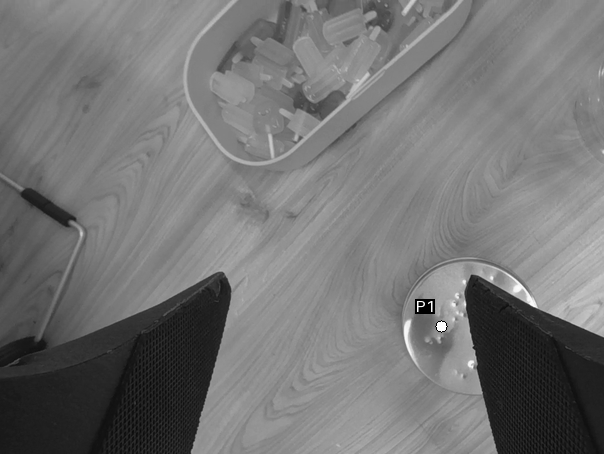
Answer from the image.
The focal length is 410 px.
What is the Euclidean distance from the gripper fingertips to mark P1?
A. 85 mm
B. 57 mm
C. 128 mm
C.
